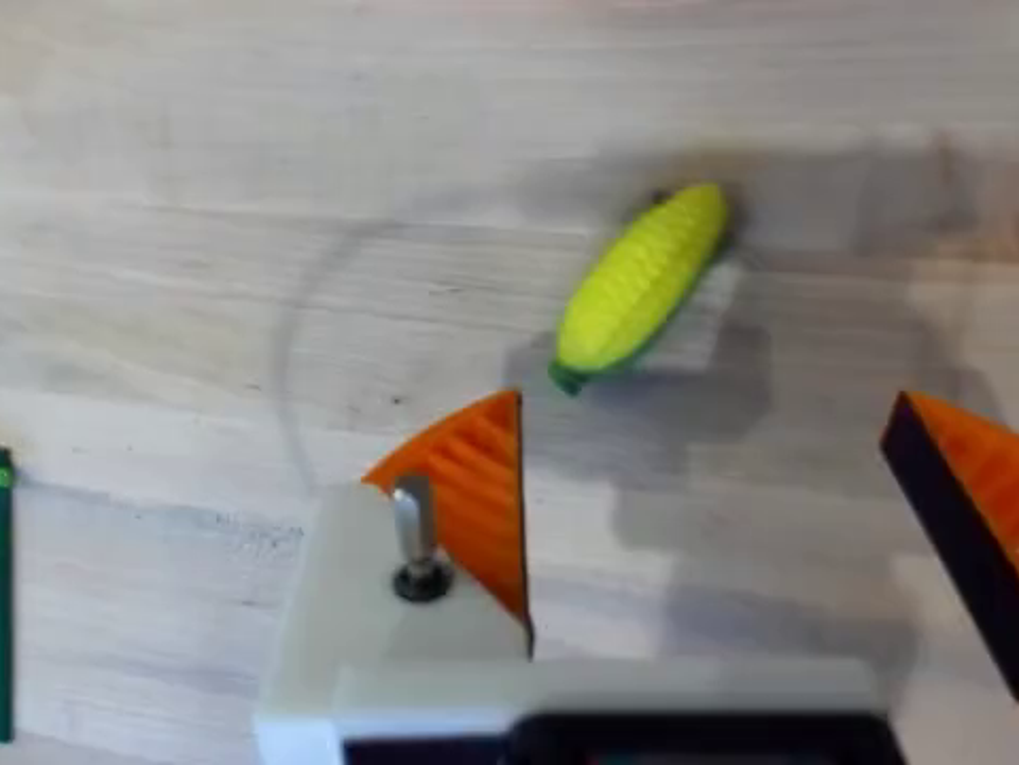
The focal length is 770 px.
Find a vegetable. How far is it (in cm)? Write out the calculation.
Location: (642, 281)
Edges: (557, 386), (719, 184)
Size in pixels = sqrt((719 - 557)^2 + (386 - 184)^2) = 259 px
Actual size: about 9.4 cm
Distance = focal length * actual size / size in pixels = 770 * 9.4 / 259 = 27.9 cm
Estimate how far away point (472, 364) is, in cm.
32.4
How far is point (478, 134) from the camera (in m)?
0.311
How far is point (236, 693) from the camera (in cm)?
37.4
